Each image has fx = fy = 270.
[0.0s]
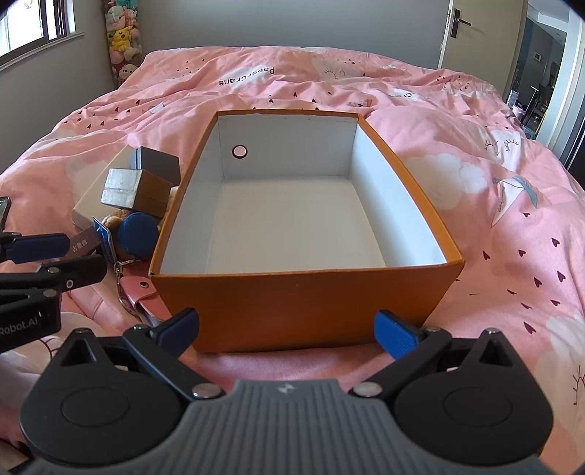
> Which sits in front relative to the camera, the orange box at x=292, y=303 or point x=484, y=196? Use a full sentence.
In the depth comparison of the orange box at x=292, y=303 and point x=484, y=196, the closer one is the orange box at x=292, y=303.
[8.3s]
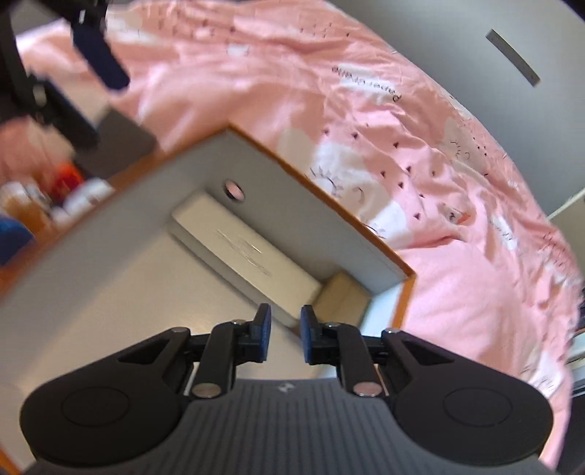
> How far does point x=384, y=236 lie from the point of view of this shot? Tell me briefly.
The range from the camera to point x=384, y=236 is 13.9 inches.
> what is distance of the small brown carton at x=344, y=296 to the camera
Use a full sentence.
From the lens, the small brown carton at x=344, y=296 is about 9.8 inches away.
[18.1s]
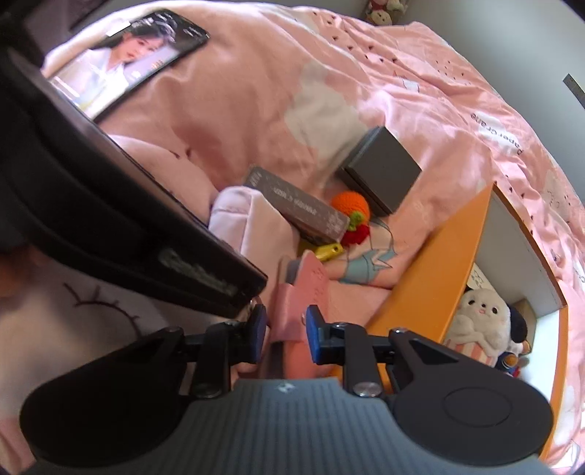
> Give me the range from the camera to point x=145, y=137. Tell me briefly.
The range from the camera to point x=145, y=137 is 6.3 inches.
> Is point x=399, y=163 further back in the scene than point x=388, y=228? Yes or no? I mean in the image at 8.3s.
Yes
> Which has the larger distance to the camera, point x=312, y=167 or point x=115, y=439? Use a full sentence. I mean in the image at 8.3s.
Between point x=312, y=167 and point x=115, y=439, the greater distance from the camera belongs to point x=312, y=167.
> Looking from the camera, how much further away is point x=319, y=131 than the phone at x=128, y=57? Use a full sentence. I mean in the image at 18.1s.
With the phone at x=128, y=57 set to zero depth, point x=319, y=131 sits at 4.2 inches.
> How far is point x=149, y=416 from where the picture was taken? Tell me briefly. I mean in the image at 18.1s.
The camera sees point x=149, y=416 at a depth of 1.7 inches.
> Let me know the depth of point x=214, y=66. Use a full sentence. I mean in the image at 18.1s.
Relative to the camera, point x=214, y=66 sits at a depth of 7.3 inches.
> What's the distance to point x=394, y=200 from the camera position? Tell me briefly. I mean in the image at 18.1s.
Point x=394, y=200 has a depth from the camera of 10.7 inches.
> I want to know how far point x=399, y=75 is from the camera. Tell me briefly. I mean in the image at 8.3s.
In camera coordinates, point x=399, y=75 has a depth of 21.2 inches.
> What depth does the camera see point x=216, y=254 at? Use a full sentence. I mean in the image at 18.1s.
Relative to the camera, point x=216, y=254 sits at a depth of 2.5 inches.
